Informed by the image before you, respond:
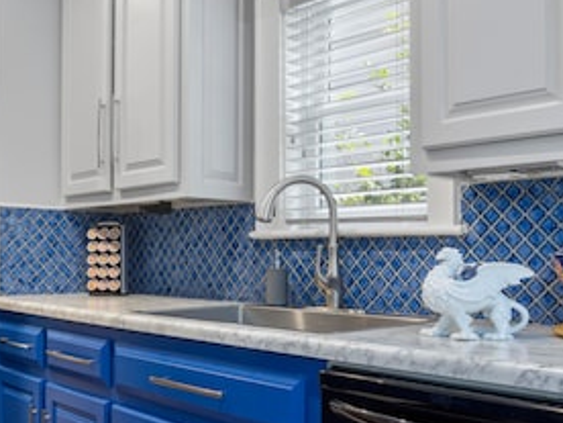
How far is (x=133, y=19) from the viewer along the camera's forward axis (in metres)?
2.65

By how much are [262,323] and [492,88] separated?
1243 millimetres

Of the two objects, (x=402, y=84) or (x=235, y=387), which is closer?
(x=235, y=387)

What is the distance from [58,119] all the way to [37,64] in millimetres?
249

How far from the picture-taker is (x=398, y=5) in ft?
7.10

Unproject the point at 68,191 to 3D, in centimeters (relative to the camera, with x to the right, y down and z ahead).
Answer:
(-95, -9, 300)

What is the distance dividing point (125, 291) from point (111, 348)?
3.61 feet

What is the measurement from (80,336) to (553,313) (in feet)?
4.71

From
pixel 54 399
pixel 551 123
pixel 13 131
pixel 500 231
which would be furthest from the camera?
pixel 13 131

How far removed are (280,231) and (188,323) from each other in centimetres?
77

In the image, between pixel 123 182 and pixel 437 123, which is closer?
pixel 437 123

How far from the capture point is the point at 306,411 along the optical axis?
1.46 m

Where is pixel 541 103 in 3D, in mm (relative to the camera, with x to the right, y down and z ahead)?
(527, -216, 1404)

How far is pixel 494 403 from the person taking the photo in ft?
3.68

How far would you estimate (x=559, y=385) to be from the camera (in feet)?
3.47

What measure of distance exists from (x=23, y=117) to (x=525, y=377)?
8.22 feet

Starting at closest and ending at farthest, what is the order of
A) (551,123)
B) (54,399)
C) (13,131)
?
(551,123), (54,399), (13,131)

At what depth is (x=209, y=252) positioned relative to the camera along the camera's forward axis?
2.79 meters

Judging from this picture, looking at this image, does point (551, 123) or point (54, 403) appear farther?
point (54, 403)

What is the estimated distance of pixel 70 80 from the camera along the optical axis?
3.01 m

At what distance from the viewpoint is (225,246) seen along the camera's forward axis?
2710 millimetres

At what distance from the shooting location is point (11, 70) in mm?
2943

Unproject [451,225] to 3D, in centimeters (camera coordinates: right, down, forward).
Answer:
(48, 4, 193)
